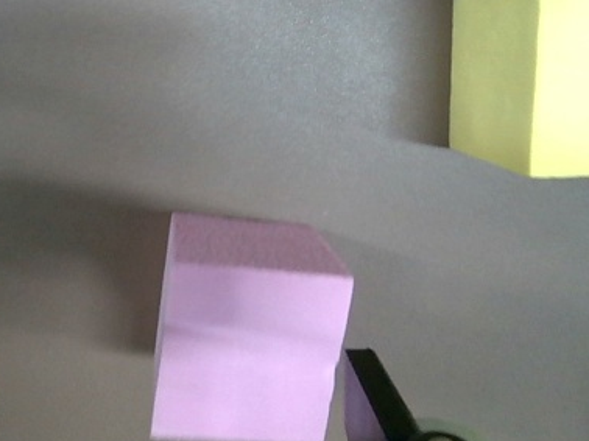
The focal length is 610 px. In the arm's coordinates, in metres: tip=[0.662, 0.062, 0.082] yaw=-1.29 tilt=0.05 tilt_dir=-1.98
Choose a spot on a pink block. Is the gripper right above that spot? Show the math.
Pink block: at (251, 331)
Going straight down, the gripper lands at: (169, 310)
Error right in the image ≈ 0.027 m
Error up in the image ≈ -0.008 m
Image right, in the arm's axes = (cos(yaw), sin(yaw)) = (cos(-1.29), sin(-1.29)) = (0.277, -0.961)
Image up, in the arm's axes = (-sin(yaw), cos(yaw)) = (0.961, 0.277)
Move = error right * image right + error up * image up = 0.027 * (0.277, -0.961) + (-0.008) * (0.961, 0.277) = (0.000, -0.028) m
Goal = tip + move = (0.662, 0.062) + (0.000, -0.028) = (0.662, 0.034) m
Length of the move = sqrt(0.000^2 + (-0.028)^2) = 0.028 m
Lined up (within 0.02 m)? 0.028 >= 0.02, so no
